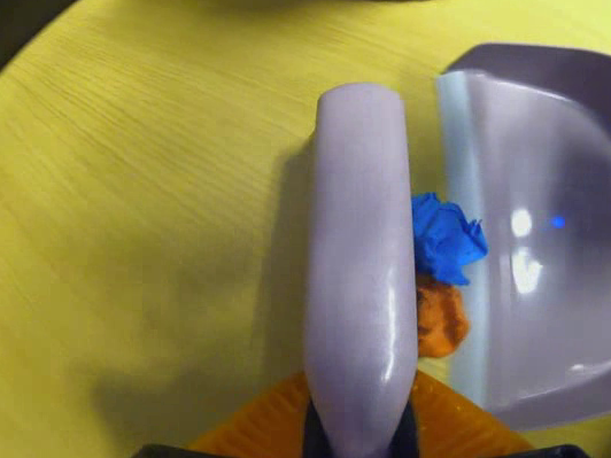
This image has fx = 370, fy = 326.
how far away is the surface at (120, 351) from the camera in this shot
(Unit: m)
The surface at (120, 351) sits about 0.177 meters away.
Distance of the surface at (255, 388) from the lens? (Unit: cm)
Its depth is about 16.5 centimeters.
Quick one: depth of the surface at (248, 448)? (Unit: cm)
9.2 centimeters or so.
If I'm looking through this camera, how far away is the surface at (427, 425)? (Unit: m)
0.099 meters or so.
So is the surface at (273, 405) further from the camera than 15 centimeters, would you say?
Nope.
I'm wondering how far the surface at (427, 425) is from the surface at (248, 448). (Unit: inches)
Roughly 2.2 inches in a straight line.
